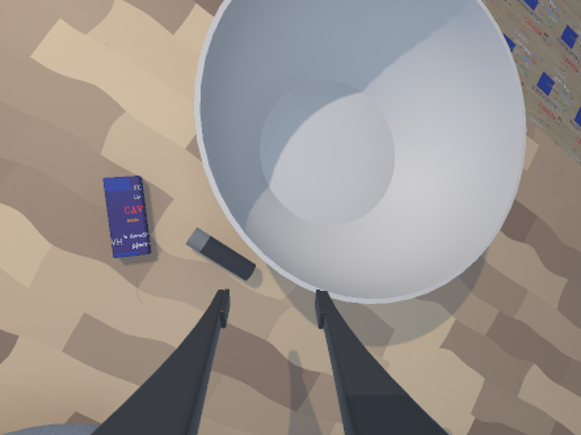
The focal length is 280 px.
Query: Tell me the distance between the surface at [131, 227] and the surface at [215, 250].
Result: About 6 cm.
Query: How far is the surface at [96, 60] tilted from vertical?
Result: About 90°.
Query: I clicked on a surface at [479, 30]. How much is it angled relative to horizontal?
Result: About 86°.
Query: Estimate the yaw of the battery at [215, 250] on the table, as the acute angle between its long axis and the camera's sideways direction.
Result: About 34°.
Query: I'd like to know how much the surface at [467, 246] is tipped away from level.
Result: About 84°.
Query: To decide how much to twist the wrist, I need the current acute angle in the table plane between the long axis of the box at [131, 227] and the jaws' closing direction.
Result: About 83°.
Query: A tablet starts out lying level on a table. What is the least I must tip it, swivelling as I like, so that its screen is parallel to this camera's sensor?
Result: About 16°.
